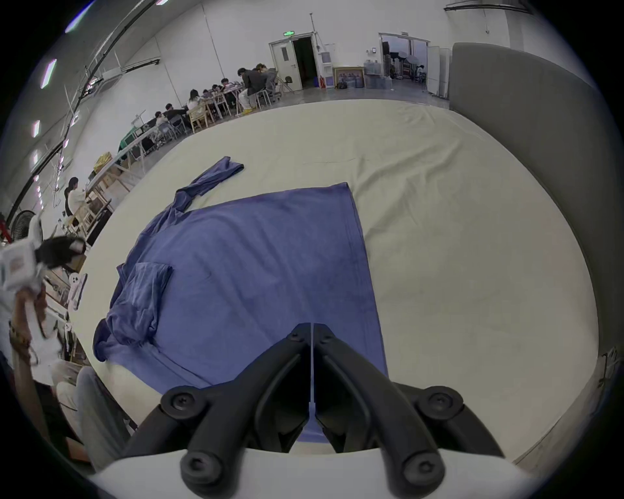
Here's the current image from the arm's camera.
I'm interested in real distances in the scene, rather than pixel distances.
The Euclidean distance from point <282, 262> to point <367, 203> measures 17.0 centimeters.
Looking through the camera, point <192, 172> is about 53.2 centimeters away.
Taking depth into account, point <337, 285> and point <348, 314> are 3.8 centimeters apart.
The nearer to the camera, of point <282, 262> and point <433, 384>, is point <433, 384>.
Point <218, 332> sits 20.6 centimeters from the camera.
